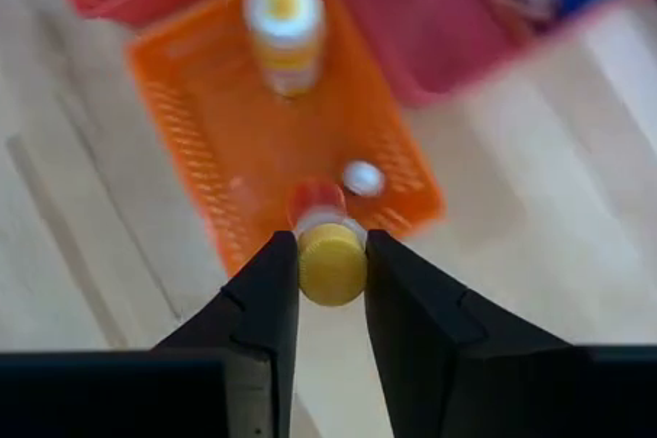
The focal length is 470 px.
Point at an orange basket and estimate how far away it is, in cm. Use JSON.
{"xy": [254, 141], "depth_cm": 29.5}
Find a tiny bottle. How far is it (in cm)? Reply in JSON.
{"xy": [286, 18], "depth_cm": 20.0}
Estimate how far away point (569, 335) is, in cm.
28.1
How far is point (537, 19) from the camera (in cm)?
26.1
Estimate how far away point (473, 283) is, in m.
0.286
